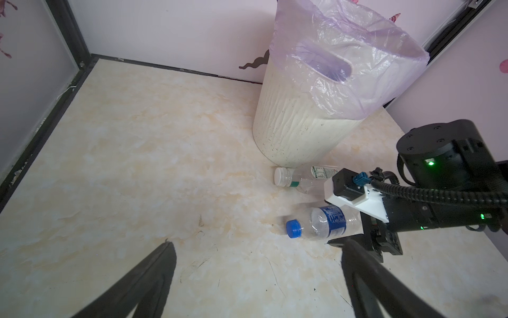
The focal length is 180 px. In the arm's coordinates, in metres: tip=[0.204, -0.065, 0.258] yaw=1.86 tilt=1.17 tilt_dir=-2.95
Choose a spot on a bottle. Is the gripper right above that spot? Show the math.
Bottle: at (330, 222)
Going straight down, the gripper lands at: (218, 291)
Offset right in the picture ~ 0.198 m
Offset up in the picture ~ 0.098 m
Picture right, in the arm's axes = (cos(yaw), sin(yaw)) = (cos(1.86), sin(1.86)) = (-0.285, 0.958)
Picture up, in the arm's axes = (-sin(yaw), cos(yaw)) = (-0.958, -0.285)
Move = offset right * picture right + offset up * picture up = 0.198 * (-0.285, 0.958) + 0.098 * (-0.958, -0.285) = (-0.150, 0.162) m
Goal = tip + move = (0.204, -0.065) + (-0.150, 0.162) = (0.054, 0.097) m
Distance to move = sqrt((-0.150)**2 + 0.162**2) = 0.221 m
Lined up (within 0.02 m)? 0.221 >= 0.02, so no
